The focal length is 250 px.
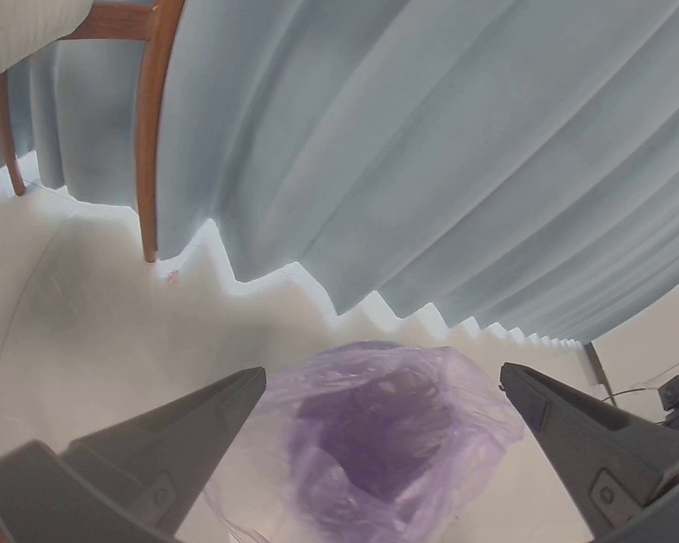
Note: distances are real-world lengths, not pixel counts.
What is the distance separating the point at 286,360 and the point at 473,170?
1.455 feet

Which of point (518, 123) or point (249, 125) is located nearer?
point (518, 123)

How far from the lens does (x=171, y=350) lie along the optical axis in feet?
1.221

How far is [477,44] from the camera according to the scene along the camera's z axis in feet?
0.656

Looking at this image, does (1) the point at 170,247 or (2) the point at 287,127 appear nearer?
(2) the point at 287,127

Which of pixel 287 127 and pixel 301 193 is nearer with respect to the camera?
pixel 287 127

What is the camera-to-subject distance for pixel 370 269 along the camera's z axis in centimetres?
44.6

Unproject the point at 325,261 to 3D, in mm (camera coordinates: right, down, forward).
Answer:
(-30, -19, 514)

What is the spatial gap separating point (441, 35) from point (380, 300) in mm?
568

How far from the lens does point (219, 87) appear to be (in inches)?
9.36

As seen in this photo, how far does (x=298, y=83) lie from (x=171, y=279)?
0.392m

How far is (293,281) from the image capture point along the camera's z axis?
1.850 ft

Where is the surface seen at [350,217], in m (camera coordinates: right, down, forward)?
(0.018, -0.094, 0.432)

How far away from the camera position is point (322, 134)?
243mm

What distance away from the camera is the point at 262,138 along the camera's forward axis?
1.044ft

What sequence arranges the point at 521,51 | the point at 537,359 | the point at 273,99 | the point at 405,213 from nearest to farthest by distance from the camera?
the point at 521,51
the point at 273,99
the point at 405,213
the point at 537,359

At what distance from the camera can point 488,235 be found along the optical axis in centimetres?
40.2

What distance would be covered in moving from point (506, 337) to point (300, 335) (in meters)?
0.885

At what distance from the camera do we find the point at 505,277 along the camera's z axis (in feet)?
1.770

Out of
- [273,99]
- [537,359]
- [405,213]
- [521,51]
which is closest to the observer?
[521,51]

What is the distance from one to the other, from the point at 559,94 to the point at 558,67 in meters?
0.033

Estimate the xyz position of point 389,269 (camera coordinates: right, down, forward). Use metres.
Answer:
(0.084, -0.003, 0.419)

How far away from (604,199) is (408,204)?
44.4 cm
